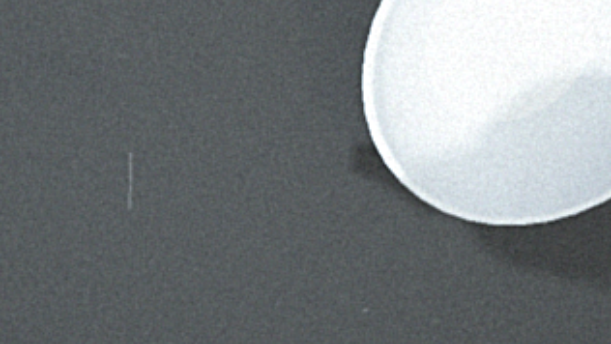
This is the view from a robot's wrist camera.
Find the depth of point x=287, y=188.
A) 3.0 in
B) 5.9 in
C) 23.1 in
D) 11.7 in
D
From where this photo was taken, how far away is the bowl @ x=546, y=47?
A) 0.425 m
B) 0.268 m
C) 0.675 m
B
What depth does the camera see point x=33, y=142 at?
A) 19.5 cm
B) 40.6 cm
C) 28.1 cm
C
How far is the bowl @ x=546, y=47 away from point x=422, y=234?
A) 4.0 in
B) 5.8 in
A
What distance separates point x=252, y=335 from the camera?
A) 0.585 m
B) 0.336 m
B
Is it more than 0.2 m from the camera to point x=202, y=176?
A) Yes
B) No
A
